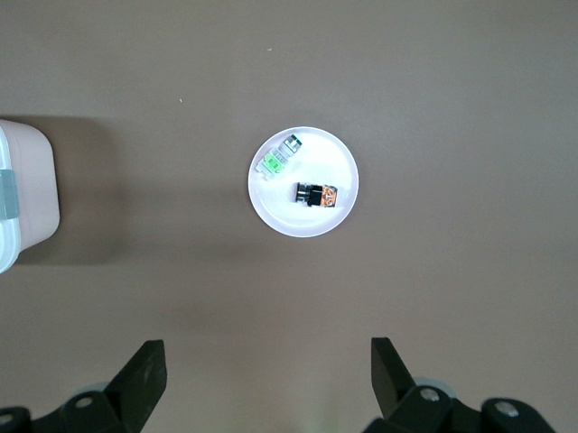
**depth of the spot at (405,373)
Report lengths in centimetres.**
11.8 cm.

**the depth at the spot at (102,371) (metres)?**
0.663 m.

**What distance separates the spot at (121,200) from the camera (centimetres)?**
60.4 cm.

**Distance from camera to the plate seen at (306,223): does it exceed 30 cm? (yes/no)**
Yes.

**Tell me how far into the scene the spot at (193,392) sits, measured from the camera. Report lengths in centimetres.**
67.3 cm.

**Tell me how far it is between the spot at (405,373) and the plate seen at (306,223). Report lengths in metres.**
0.493 m.

